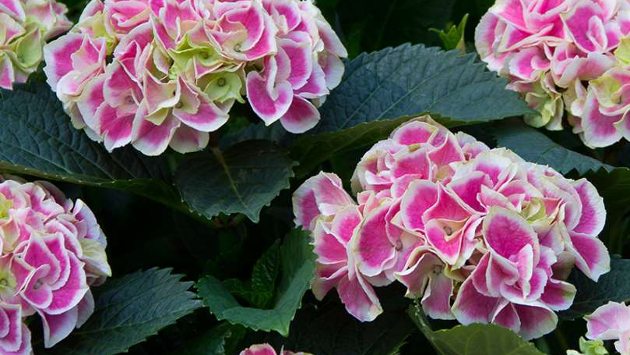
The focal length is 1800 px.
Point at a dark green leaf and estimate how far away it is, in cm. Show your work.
Location: (406, 97)
Edges: (294, 144), (501, 78)
Size in the image = √((501 − 294)² + (144 − 78)²) = 217 px
Actual size ≈ 10.8 cm
Distance from the camera = focal length × actual size ÷ size in the image = 1800 × 10.8 ÷ 217 = 89.6 cm
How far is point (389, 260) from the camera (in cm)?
81.3
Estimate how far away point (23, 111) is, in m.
0.871
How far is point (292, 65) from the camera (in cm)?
84.9
